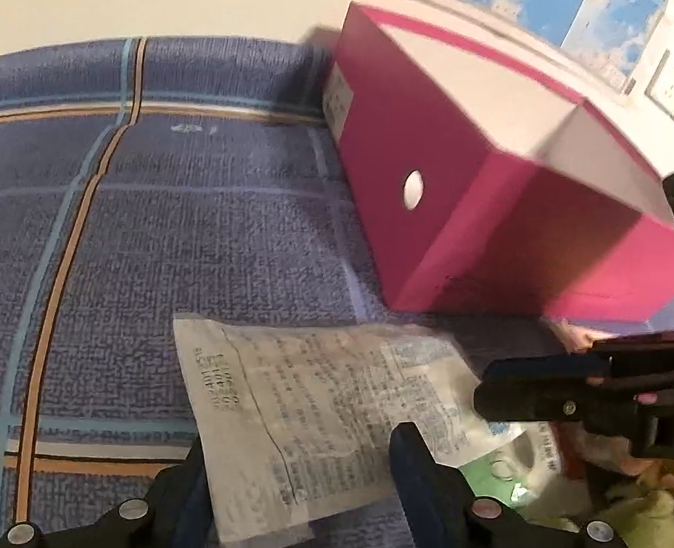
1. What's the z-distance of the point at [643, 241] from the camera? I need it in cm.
19.5cm
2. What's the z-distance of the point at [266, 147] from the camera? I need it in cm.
29.0cm
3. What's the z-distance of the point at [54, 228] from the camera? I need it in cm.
18.5cm
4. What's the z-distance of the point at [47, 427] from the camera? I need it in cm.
11.8cm
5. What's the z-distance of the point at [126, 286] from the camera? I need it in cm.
17.5cm
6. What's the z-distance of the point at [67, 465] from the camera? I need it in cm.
11.2cm
